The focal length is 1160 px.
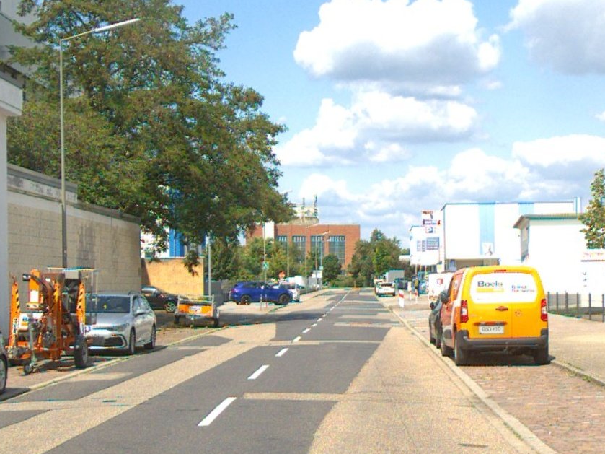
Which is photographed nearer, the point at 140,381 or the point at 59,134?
the point at 140,381

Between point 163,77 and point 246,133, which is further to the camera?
point 163,77

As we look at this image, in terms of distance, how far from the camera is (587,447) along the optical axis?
37.9ft

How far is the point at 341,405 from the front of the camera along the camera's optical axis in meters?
15.3

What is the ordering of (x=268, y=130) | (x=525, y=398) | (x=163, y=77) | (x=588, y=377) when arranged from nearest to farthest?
(x=525, y=398)
(x=588, y=377)
(x=268, y=130)
(x=163, y=77)

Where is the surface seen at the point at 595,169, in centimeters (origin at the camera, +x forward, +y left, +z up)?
(4721, -1195, 224)

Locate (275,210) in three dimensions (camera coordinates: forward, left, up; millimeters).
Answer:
(48972, 1138, 653)

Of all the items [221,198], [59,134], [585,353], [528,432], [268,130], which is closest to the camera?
[528,432]

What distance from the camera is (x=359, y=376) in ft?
64.7

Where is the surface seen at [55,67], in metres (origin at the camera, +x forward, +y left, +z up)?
(46.69, 9.75, 5.97)

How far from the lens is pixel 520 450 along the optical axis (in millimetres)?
11564

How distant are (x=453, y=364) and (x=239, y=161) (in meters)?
25.5

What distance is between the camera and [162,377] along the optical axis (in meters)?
20.5

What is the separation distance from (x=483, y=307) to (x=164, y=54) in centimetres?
2496

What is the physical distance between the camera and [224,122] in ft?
155

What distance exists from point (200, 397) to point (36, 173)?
24.3 metres

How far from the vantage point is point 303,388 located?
17501 mm

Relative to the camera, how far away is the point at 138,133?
47804 mm

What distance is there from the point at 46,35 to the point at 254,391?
31913 mm

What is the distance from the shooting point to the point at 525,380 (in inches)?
732

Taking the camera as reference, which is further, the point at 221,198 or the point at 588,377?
the point at 221,198

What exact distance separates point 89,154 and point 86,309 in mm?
15036

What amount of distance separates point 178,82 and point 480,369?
2724 cm
